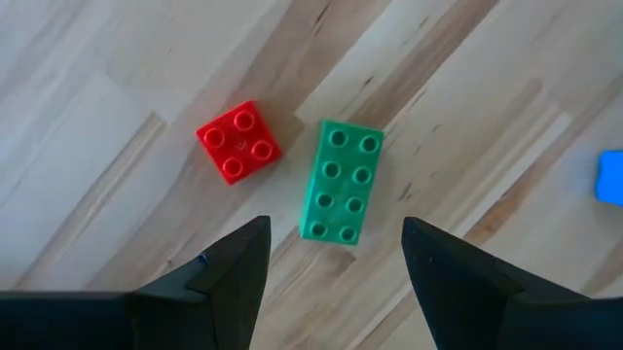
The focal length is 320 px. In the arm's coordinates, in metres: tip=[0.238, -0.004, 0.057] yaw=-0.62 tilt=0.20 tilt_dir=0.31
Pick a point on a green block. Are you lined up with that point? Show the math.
Green block: at (340, 182)
Where the gripper would land: (321, 197)
Gap right in the picture ≈ 0.008 m
Gap up in the picture ≈ 0.007 m
Picture right, in the arm's axes = (cos(yaw), sin(yaw)) = (cos(-0.62), sin(-0.62)) = (0.814, -0.581)
Picture up, in the arm's axes = (-sin(yaw), cos(yaw)) = (0.581, 0.814)
Move = gap right × picture right + gap up × picture up = 0.008 × (0.814, -0.581) + 0.007 × (0.581, 0.814) = (0.011, 0.001) m
Goal = tip + move = (0.238, -0.004) + (0.011, 0.001) = (0.249, -0.003) m
Distance to move = √(0.011² + 0.001²) = 0.011 m
Lined up (within 0.02 m)? 0.011 < 0.02, so yes
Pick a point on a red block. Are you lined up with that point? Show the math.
Red block: at (238, 143)
Where the gripper would land: (321, 197)
Gap right in the picture ≈ -0.041 m
Gap up in the picture ≈ 0.028 m
Picture right, in the arm's axes = (cos(yaw), sin(yaw)) = (cos(-0.62), sin(-0.62)) = (0.814, -0.581)
Picture up, in the arm's axes = (-sin(yaw), cos(yaw)) = (0.581, 0.814)
Move = gap right × picture right + gap up × picture up = -0.041 × (0.814, -0.581) + 0.028 × (0.581, 0.814) = (-0.017, 0.047) m
Goal = tip + move = (0.238, -0.004) + (-0.017, 0.047) = (0.221, 0.043) m
Distance to move = √((-0.017)² + 0.047²) = 0.050 m
Lined up (within 0.02 m)? 0.050 ≥ 0.02, so no
